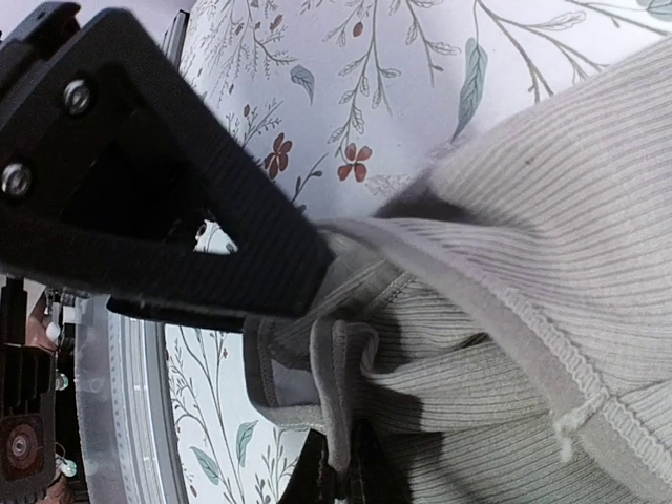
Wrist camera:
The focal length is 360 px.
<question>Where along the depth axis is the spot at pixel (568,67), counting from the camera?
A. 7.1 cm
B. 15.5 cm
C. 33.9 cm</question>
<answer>A.</answer>
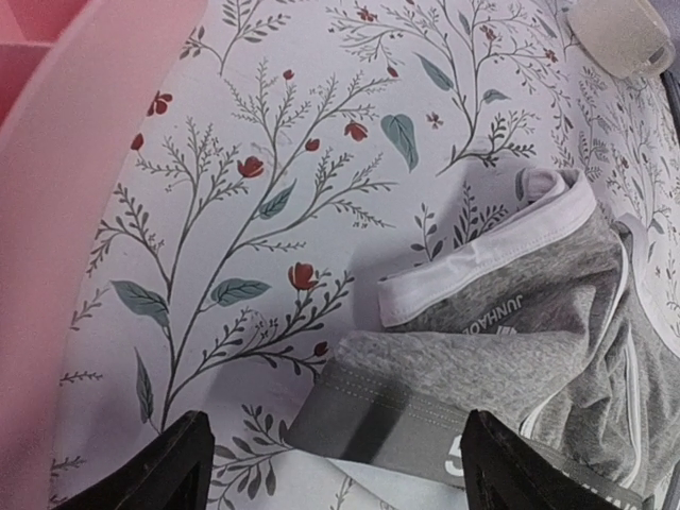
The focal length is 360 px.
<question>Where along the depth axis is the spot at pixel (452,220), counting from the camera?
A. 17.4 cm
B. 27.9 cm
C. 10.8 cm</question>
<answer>A.</answer>
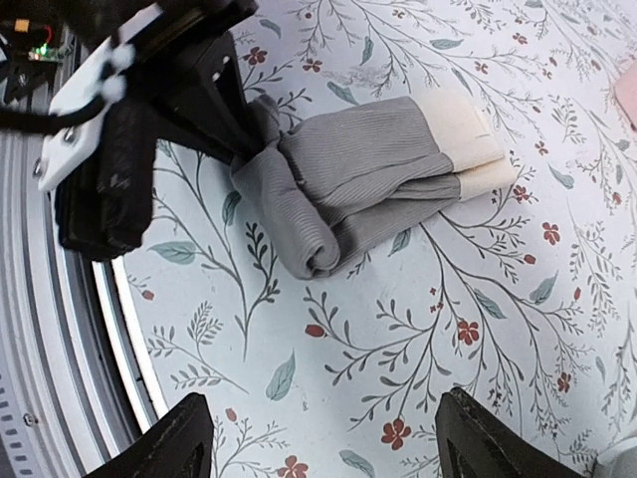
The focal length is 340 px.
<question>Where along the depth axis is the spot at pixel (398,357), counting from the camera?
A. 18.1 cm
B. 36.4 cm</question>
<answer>A.</answer>
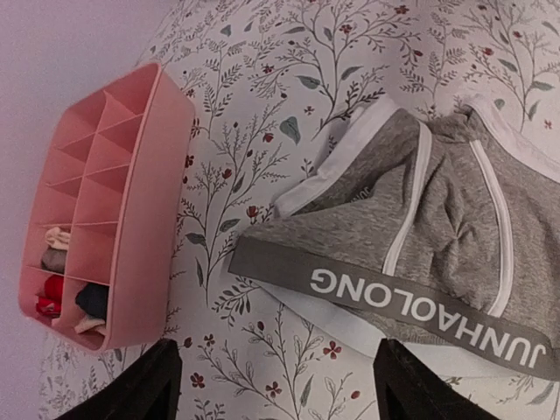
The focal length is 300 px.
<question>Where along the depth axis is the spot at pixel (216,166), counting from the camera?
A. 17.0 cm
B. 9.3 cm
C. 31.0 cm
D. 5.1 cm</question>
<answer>C.</answer>
